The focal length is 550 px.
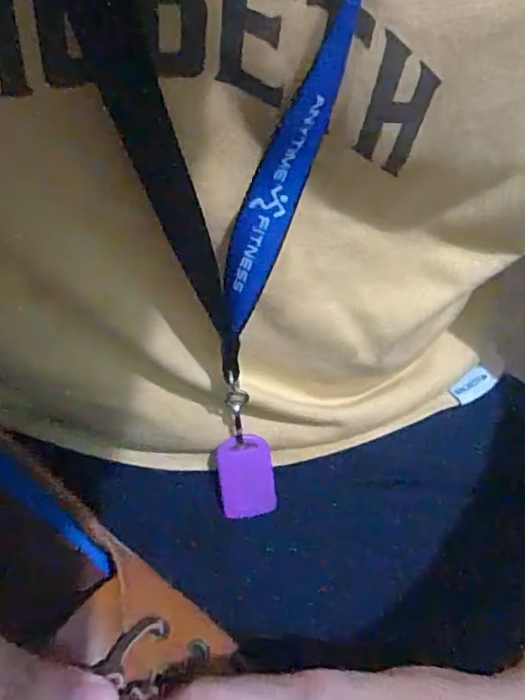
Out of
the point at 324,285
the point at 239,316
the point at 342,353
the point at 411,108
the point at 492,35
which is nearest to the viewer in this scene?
the point at 492,35

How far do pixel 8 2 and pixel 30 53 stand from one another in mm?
15

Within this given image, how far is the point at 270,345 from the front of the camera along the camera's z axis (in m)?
0.267

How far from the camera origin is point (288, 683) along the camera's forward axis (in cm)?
17.1

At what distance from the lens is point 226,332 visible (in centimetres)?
23.1

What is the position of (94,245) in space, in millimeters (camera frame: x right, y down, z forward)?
(-67, -44, 218)

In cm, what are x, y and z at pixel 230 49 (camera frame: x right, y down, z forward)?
(-1.1, -10.1, 17.3)

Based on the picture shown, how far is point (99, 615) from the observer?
220mm

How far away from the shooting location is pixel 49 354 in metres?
0.255

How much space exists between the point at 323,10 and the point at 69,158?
9.8 centimetres

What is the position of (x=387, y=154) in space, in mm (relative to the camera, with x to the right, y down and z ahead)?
(46, -74, 198)

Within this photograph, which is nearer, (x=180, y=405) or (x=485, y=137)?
(x=485, y=137)

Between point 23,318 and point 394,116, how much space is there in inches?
6.79

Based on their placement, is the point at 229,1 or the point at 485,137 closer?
the point at 229,1

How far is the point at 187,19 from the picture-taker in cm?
16.7

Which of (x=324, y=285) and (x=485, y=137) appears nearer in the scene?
(x=485, y=137)

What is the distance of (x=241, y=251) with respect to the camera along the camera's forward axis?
21.1cm

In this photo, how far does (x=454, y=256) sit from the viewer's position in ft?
0.855

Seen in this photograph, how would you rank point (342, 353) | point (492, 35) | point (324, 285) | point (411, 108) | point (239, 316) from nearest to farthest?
1. point (492, 35)
2. point (411, 108)
3. point (239, 316)
4. point (324, 285)
5. point (342, 353)

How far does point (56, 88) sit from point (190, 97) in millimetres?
45

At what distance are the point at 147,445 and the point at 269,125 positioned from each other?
186 mm

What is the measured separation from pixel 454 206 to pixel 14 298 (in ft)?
0.634

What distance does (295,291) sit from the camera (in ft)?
0.830
